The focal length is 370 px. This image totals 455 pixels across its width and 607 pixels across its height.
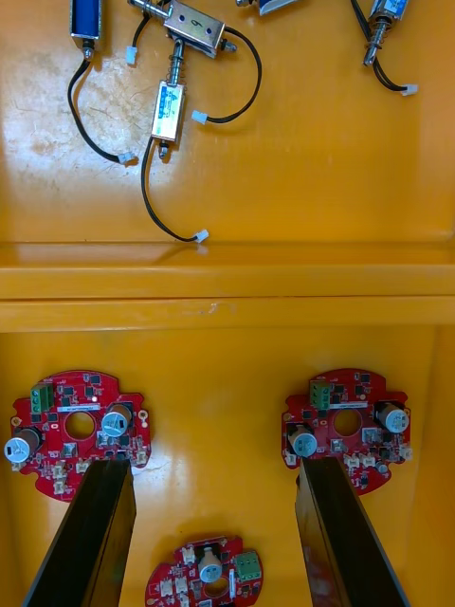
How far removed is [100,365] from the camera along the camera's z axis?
9.67 inches

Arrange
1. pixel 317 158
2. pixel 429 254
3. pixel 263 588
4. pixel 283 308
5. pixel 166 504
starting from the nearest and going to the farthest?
pixel 283 308 < pixel 429 254 < pixel 317 158 < pixel 166 504 < pixel 263 588

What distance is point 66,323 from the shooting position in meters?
0.17

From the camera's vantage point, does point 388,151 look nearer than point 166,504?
Yes

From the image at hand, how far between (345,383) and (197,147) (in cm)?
18.1

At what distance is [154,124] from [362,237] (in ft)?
0.47

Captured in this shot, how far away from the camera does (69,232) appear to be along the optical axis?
226mm

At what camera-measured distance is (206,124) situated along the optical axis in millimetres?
216

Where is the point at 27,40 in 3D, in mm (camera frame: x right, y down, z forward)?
(-104, -139, 201)

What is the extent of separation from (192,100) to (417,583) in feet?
1.25

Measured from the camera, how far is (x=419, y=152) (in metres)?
0.22

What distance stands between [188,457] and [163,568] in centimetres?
8.6

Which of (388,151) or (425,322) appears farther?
(388,151)

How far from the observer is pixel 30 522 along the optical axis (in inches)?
10.62

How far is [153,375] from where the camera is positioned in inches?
9.79

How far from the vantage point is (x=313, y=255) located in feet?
0.65

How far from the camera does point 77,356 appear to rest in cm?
24.3

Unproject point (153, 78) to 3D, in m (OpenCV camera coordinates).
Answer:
(-0.037, -0.122, 0.208)

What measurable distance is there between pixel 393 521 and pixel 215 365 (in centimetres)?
19.0

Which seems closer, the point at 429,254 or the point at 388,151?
the point at 429,254

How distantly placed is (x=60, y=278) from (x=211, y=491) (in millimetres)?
196

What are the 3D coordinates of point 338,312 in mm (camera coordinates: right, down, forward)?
(58, 9, 179)

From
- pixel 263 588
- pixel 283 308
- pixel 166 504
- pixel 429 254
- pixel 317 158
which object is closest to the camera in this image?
pixel 283 308
